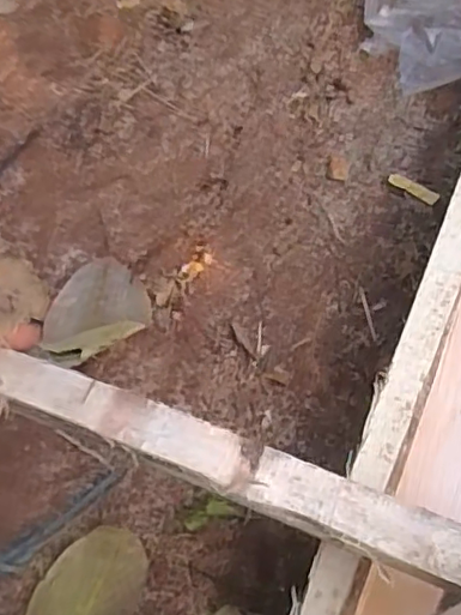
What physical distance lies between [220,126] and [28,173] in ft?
0.694

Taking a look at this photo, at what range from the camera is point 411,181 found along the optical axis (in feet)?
2.298

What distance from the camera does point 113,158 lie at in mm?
775

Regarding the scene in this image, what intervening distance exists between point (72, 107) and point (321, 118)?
0.919 ft

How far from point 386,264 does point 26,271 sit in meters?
0.357

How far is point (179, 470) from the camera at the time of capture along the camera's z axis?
461 millimetres

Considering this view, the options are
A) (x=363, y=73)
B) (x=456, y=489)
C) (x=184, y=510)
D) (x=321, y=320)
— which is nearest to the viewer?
(x=456, y=489)

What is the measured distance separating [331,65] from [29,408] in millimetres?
527

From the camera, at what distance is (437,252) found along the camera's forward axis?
575mm

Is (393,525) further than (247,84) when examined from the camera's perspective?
No

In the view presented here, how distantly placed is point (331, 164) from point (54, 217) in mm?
294

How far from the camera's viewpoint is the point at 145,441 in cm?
46.4

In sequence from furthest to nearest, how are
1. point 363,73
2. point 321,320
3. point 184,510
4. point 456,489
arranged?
1. point 363,73
2. point 321,320
3. point 184,510
4. point 456,489

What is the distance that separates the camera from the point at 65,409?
482 millimetres

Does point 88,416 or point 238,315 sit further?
point 238,315

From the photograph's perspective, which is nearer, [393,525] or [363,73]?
[393,525]

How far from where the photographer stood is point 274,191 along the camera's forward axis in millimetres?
726

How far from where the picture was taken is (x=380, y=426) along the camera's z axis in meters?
0.510

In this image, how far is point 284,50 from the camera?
813 millimetres

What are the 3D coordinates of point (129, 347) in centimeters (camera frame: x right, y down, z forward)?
(-9.2, 3.8, 66.3)

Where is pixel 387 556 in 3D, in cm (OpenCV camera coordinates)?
(9.9, 15.7, 41.6)

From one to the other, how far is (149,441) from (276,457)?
0.085 metres

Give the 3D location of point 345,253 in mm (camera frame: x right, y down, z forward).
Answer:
(118, -54, 683)
